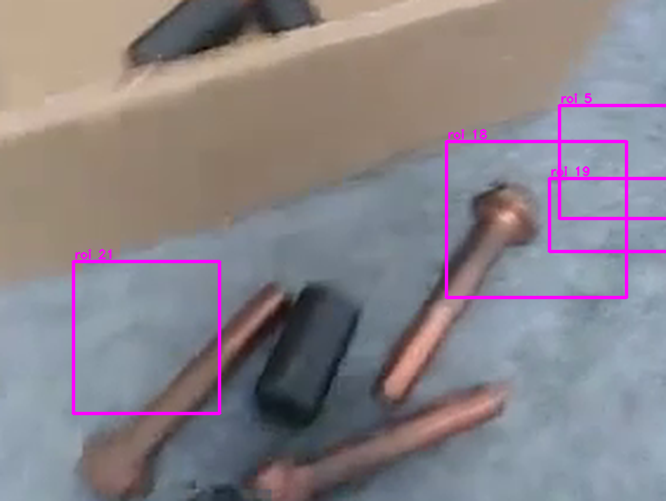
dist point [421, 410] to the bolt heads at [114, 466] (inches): 3
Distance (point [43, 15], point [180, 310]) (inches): 4
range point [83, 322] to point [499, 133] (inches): 6
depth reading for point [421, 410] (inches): 11
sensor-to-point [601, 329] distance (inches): 12
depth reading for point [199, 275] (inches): 12
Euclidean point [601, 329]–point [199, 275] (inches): 5
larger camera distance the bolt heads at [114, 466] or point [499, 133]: point [499, 133]
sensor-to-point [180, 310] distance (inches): 12
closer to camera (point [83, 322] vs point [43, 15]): point [83, 322]
